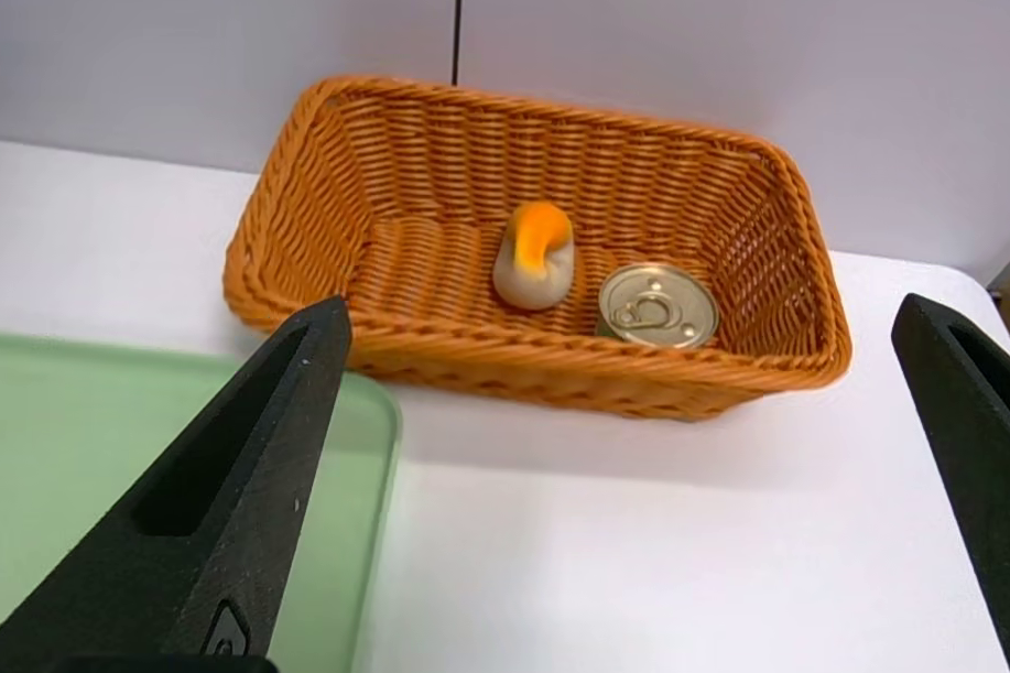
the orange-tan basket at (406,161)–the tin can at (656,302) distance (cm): 18.0
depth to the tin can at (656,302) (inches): 15.8
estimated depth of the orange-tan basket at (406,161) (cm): 44.5
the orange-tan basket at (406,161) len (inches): 11.6
